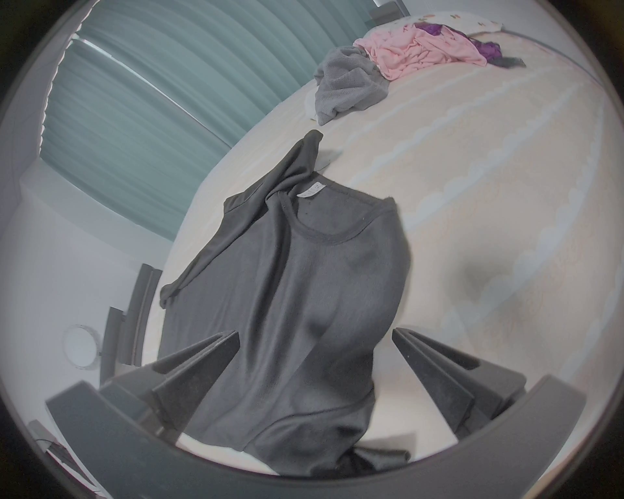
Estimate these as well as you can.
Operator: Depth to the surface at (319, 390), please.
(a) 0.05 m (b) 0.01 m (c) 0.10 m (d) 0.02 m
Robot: (c)
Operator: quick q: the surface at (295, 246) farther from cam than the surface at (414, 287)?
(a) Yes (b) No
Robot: (a)
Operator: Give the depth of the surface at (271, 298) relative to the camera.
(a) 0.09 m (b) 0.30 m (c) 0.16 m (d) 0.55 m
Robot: (c)
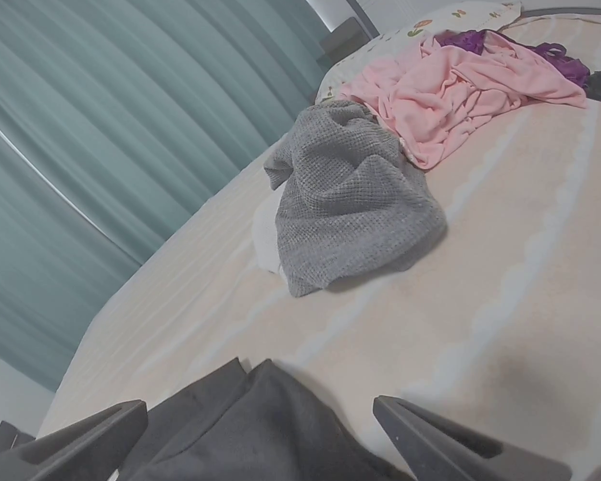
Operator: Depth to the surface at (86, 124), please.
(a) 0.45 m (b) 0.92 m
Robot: (b)
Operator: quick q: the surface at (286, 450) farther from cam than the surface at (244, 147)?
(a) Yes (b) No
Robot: (b)
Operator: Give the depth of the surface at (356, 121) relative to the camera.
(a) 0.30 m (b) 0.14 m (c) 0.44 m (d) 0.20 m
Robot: (d)
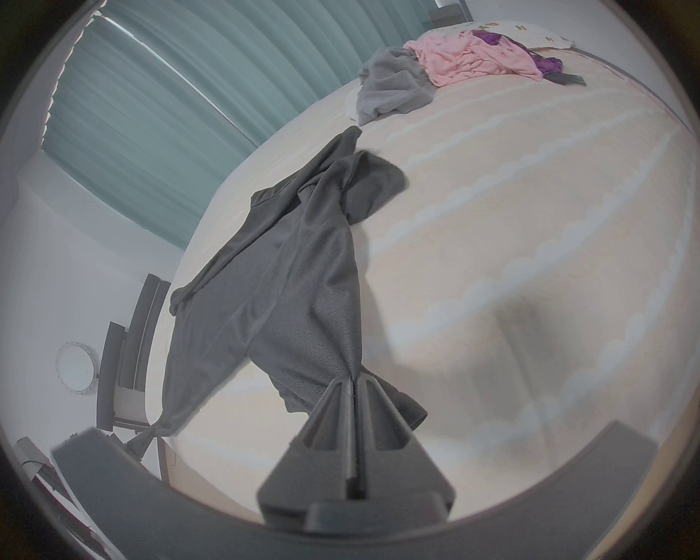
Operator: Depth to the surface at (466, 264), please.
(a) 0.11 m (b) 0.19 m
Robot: (a)
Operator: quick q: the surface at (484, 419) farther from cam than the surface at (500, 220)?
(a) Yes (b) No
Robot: (b)
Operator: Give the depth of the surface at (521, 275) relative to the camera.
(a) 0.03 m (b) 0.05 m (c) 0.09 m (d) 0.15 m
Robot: (c)
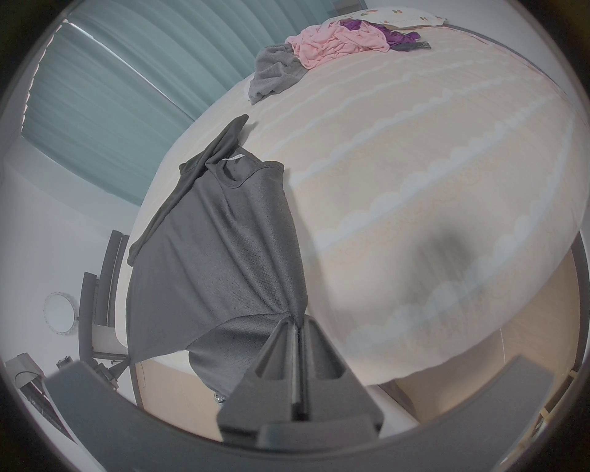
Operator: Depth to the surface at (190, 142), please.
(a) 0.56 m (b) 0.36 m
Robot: (a)
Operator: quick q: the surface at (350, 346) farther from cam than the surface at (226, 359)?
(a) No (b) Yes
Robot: (a)
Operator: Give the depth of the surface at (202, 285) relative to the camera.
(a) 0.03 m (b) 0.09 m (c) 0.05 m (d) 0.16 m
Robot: (d)
